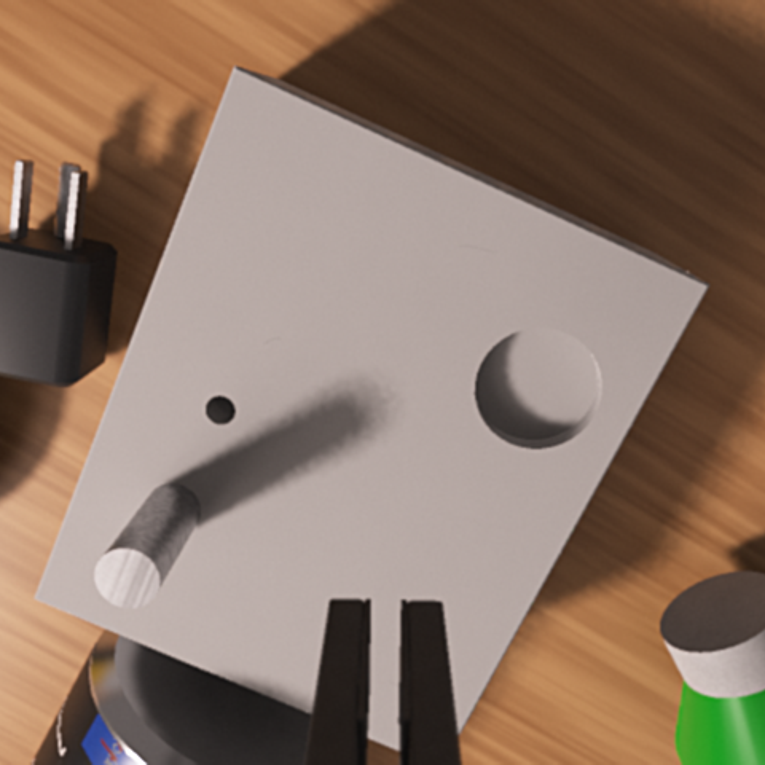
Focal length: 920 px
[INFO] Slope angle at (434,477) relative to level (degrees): 0
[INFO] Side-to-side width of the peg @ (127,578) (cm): 1.2
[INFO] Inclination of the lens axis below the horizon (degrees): 74
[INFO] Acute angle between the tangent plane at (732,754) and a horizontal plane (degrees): 47
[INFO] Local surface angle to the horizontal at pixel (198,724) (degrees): 90
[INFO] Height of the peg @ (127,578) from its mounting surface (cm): 3.1
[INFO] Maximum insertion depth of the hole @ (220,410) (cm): 0.9
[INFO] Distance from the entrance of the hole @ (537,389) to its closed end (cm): 0.6
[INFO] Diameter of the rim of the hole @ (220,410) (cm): 0.6
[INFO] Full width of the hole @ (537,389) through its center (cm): 2.5
